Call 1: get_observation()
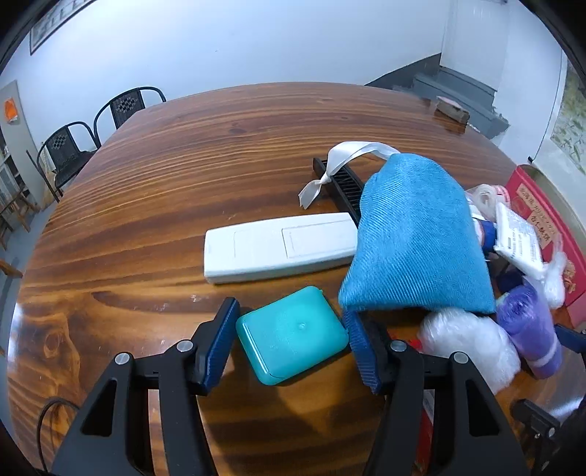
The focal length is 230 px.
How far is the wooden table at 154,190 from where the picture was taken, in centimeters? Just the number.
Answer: 19.8
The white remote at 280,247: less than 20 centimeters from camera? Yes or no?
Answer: Yes
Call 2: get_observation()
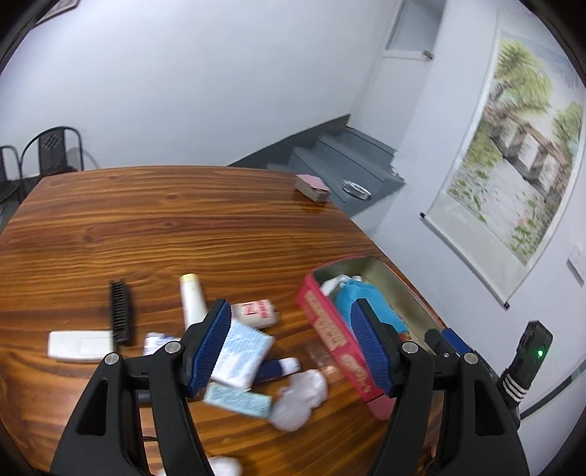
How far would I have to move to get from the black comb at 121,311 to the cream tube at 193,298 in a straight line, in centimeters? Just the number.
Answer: 10.2
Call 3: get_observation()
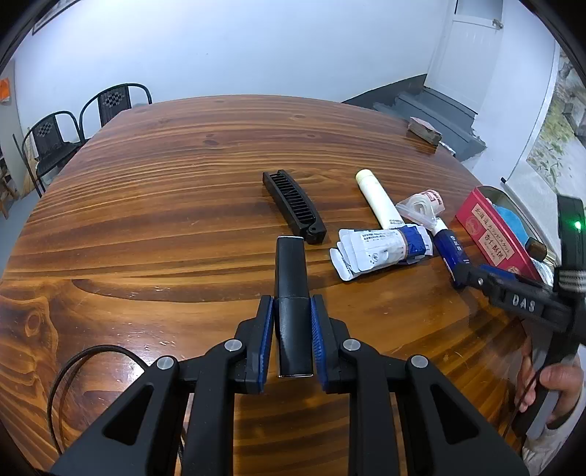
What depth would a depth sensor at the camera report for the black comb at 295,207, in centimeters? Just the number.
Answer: 20.7
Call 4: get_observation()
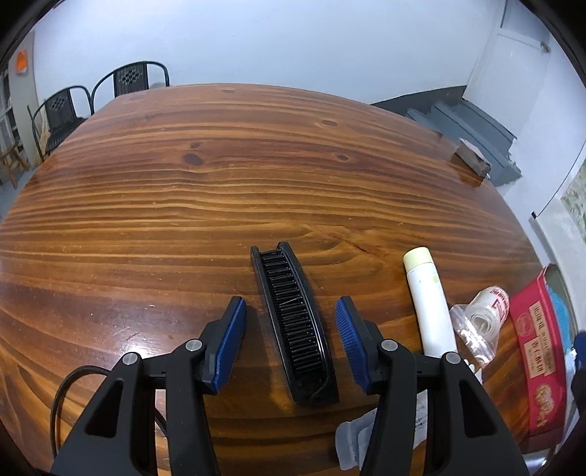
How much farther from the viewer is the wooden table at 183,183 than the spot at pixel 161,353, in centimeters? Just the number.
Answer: 8.1
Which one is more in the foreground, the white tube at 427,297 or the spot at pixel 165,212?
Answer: white tube at 427,297
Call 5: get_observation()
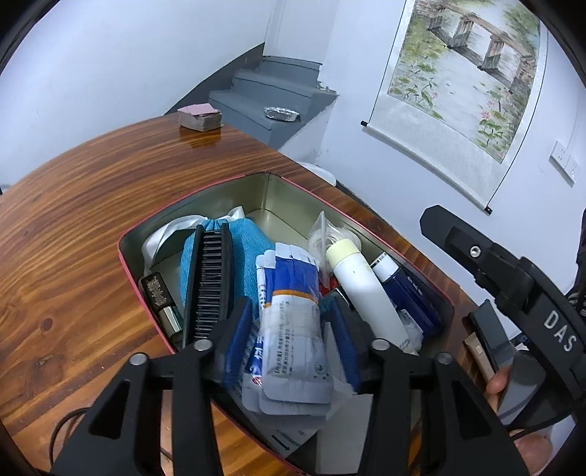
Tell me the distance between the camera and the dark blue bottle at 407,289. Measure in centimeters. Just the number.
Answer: 16.7
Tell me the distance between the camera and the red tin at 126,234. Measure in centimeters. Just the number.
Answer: 14.3
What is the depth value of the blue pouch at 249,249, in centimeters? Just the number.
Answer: 15.4
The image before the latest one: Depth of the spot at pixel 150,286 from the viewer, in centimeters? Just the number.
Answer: 12.2
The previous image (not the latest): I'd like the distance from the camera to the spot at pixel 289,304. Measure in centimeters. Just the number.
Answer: 11.8
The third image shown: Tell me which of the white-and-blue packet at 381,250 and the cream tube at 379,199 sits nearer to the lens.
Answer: white-and-blue packet
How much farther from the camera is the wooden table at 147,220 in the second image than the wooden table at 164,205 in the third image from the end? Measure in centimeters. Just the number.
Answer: 17.4
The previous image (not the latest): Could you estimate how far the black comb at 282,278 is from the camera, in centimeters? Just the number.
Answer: 12.7
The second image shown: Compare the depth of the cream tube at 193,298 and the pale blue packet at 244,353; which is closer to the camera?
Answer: pale blue packet
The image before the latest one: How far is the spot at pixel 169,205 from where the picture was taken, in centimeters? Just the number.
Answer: 16.5
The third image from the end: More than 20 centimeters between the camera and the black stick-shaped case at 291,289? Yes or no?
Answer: No
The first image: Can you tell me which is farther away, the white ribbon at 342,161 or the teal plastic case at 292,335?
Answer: white ribbon
